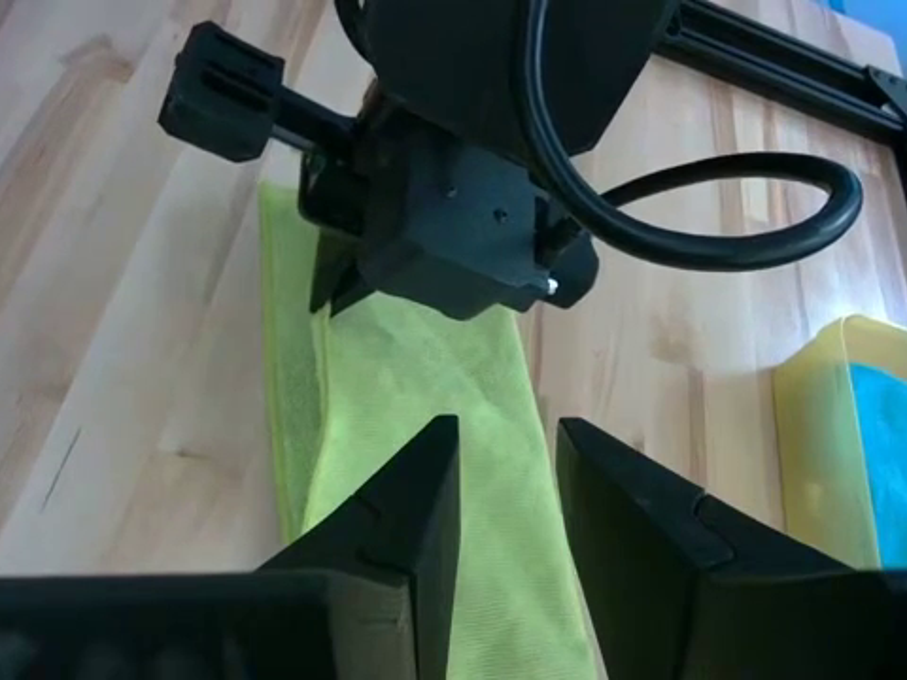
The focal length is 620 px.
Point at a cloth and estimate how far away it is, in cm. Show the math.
Pixel: (382, 367)
Edge pixels: (275, 465), (536, 409)
Span in pixels = √((536 − 275)² + (465 − 409)²) = 267 px
Real span ≈ 14.7 cm
Distance from the camera = focal length × real span ÷ span in pixels = 620 × 14.7 ÷ 267 = 34.1 cm
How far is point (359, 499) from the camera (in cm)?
7.3
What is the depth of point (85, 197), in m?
0.330
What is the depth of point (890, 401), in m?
0.397
